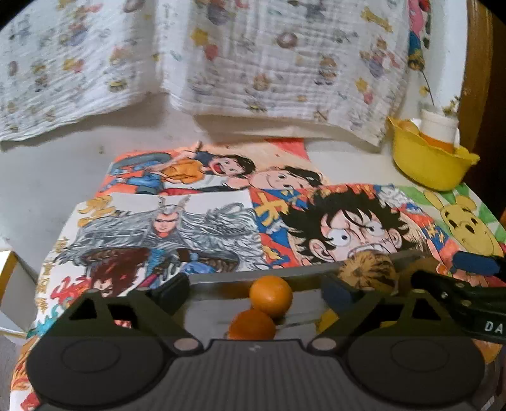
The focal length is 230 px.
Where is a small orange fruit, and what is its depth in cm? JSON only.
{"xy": [271, 294], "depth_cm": 17.0}
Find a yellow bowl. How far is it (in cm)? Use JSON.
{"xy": [440, 170], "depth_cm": 32.5}
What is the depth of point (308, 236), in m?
0.26
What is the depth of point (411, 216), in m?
0.29
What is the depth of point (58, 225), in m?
0.46
